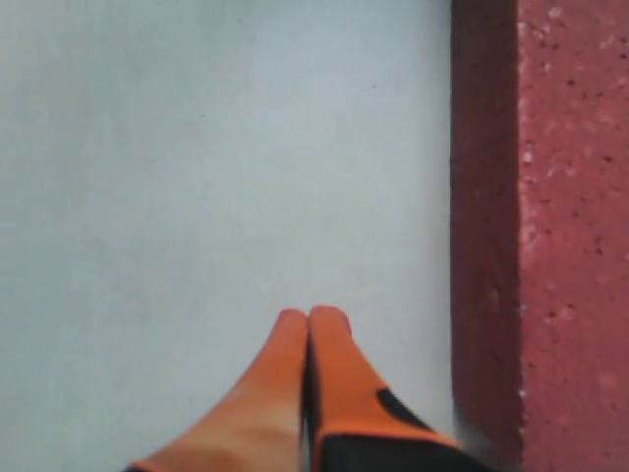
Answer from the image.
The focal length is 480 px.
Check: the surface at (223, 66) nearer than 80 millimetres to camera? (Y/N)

N

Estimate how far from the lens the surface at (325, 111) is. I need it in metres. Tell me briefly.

In this image, the depth of the surface at (325, 111) is roughly 0.162 metres.

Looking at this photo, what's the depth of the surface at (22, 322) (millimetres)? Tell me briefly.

From the viewpoint of this photo, the surface at (22, 322) is 155 millimetres away.

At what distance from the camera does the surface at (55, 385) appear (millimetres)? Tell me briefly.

Looking through the camera, the surface at (55, 385) is about 154 millimetres away.

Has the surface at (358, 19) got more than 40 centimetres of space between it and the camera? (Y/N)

N

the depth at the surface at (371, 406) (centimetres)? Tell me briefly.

Seen from the camera, the surface at (371, 406) lies at a depth of 7.5 centimetres.

